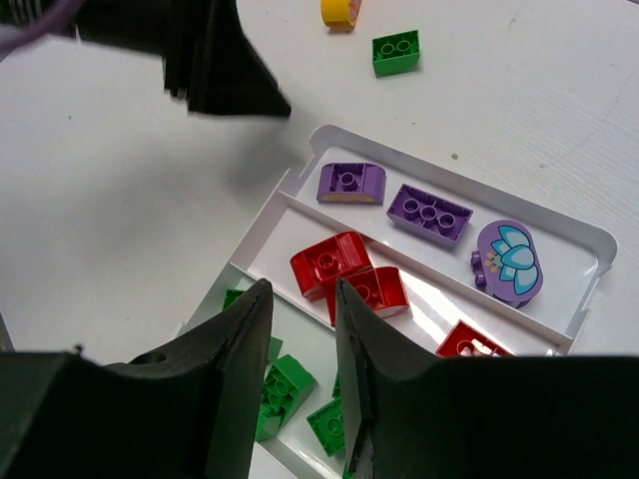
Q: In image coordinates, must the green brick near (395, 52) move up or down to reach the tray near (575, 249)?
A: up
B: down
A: B
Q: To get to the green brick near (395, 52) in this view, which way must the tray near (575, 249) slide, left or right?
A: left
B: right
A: A
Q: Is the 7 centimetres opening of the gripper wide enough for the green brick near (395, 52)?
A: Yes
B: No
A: A
